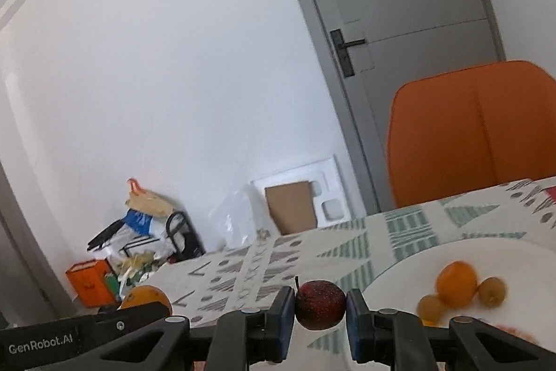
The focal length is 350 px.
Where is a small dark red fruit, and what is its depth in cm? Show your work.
Pixel: (320, 305)
Opposite edges: (320, 280), (320, 330)
Size in pixels = 330 - 280 = 50 px
Physical size ≈ 1.9 cm
Depth = focal length × physical size / size in pixels = 350 × 1.9 / 50 = 13.3 cm
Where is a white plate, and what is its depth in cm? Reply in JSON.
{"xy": [543, 272], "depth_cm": 26.2}
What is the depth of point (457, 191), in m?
0.691
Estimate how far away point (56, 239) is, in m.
2.137
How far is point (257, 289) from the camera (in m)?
0.444
